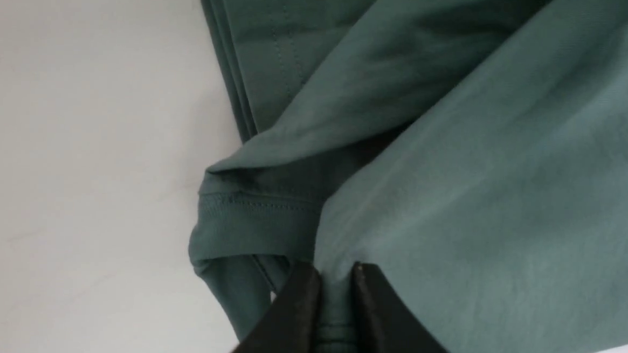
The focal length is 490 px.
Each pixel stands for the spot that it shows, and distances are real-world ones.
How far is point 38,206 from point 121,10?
83 mm

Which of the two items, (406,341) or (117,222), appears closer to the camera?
(406,341)

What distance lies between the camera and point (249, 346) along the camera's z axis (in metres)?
0.079

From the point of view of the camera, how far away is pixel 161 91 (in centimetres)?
19.0

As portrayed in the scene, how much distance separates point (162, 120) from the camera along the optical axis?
19.3 cm

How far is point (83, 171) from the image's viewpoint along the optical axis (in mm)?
195

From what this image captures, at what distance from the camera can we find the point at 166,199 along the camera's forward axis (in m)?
0.200

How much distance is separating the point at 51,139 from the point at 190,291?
0.269 feet

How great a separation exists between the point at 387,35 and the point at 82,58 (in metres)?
0.114

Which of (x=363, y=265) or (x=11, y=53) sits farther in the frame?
(x=11, y=53)

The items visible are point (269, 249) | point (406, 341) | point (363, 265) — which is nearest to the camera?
point (406, 341)

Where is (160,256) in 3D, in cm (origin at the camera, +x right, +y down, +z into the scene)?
(-6.4, 3.3, 20.5)

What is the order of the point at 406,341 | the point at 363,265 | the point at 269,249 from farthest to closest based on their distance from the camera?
1. the point at 269,249
2. the point at 363,265
3. the point at 406,341

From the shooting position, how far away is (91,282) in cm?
20.5

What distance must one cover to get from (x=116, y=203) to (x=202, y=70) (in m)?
0.064

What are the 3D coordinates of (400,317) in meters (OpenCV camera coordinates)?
(0.016, 0.026, 0.088)

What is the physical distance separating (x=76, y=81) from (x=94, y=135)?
0.021 metres

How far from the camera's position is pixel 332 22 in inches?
7.31

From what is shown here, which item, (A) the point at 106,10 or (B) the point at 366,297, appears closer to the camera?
(B) the point at 366,297

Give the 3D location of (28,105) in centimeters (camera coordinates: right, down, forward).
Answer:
(-10.8, -2.7, 18.7)

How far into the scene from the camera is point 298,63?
187mm

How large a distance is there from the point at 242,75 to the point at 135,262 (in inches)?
3.53

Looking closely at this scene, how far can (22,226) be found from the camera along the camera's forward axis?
19.8 centimetres
